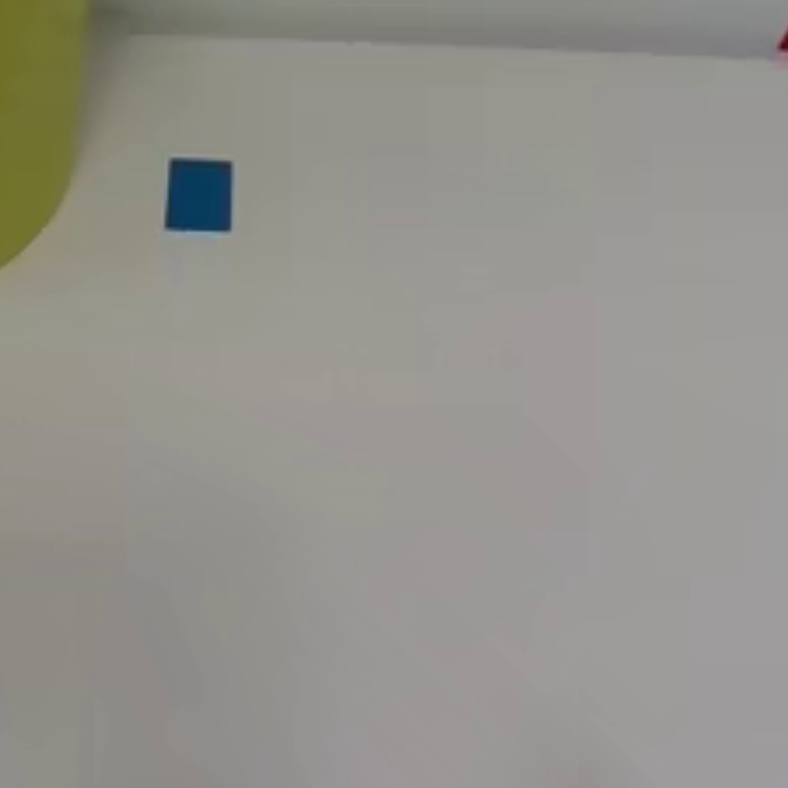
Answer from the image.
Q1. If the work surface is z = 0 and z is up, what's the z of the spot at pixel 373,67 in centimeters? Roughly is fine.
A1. Roughly 0 cm.

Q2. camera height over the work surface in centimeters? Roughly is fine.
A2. Roughly 22 cm.

